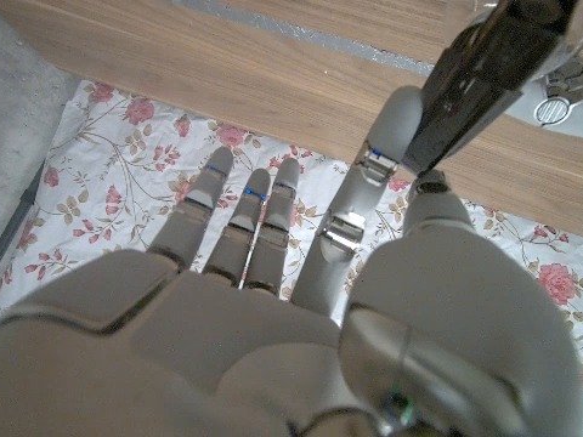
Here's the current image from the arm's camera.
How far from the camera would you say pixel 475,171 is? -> 19.2 inches.
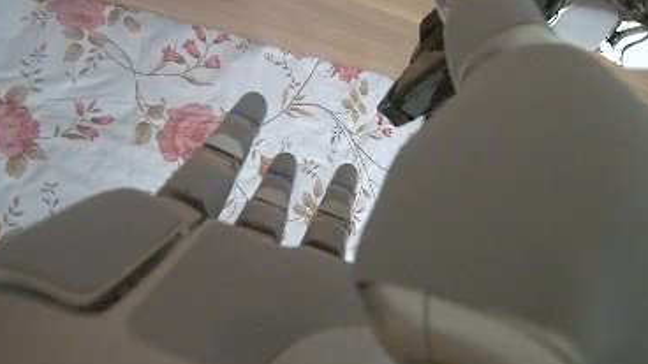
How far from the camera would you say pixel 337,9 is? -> 18.8 inches.
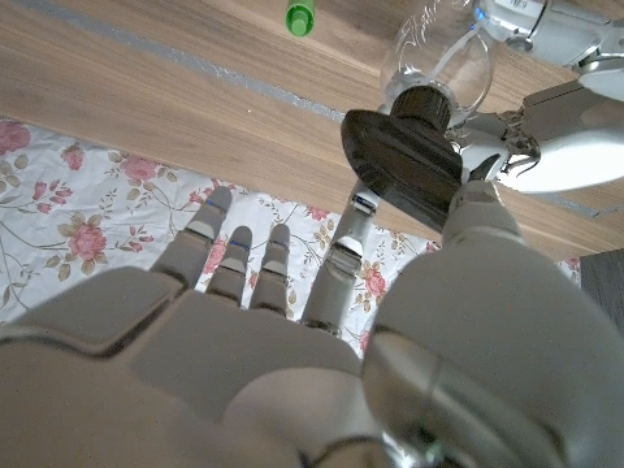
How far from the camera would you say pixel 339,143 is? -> 18.0 inches.
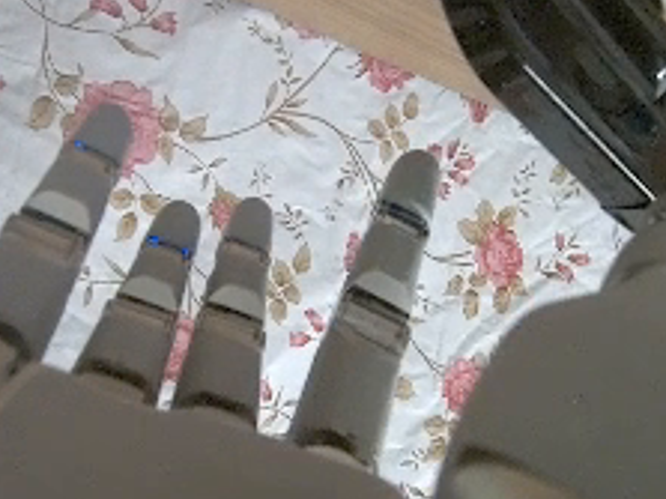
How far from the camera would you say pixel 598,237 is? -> 28.4 inches.
